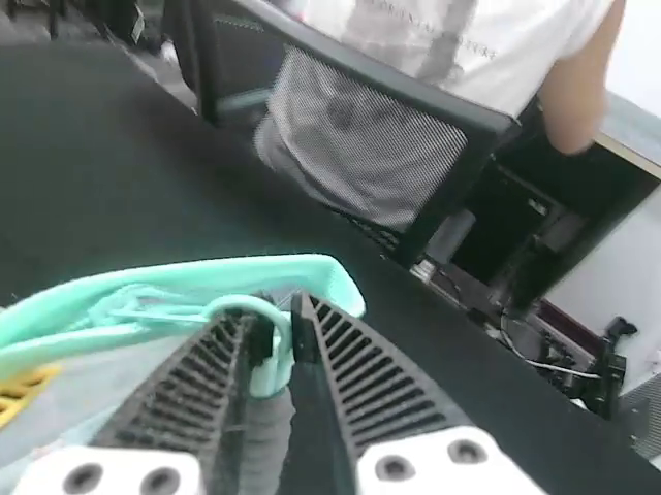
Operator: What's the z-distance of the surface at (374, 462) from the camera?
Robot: 0.075 metres
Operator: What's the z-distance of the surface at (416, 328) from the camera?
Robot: 0.440 metres
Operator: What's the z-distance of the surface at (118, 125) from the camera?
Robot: 0.495 metres
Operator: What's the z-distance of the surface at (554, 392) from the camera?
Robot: 0.444 metres
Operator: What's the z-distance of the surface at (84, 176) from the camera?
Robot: 0.428 metres
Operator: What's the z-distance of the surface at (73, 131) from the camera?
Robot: 0.466 metres
